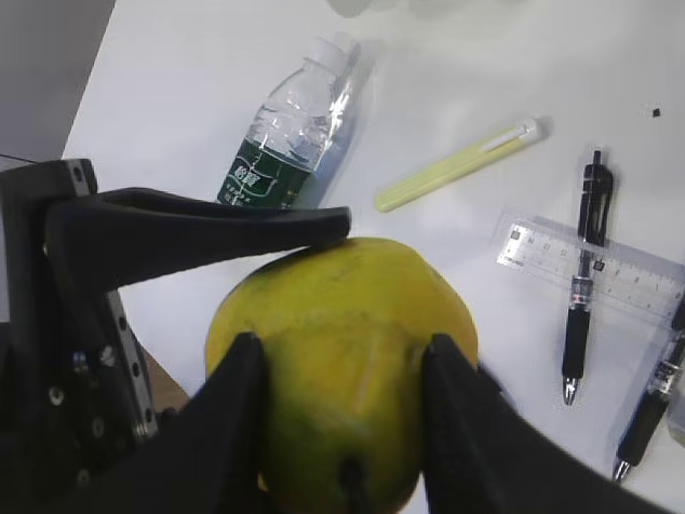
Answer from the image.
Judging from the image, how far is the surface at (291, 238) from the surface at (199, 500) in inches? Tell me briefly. Straight line: 3.2 inches.
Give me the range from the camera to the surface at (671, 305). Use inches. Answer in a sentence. I'd say 11.2 inches.
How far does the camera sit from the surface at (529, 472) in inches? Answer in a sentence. I'd estimate 2.7 inches.
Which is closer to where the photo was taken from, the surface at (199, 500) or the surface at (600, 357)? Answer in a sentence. Pretty sure it's the surface at (199, 500).
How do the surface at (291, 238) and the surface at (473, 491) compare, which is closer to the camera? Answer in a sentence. The surface at (473, 491) is in front.
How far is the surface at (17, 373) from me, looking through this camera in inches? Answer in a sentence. The surface at (17, 373) sits about 6.0 inches away.
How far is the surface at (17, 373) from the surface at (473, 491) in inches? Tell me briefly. Looks like 5.2 inches.
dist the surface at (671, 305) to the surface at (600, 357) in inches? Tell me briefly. Around 1.9 inches.
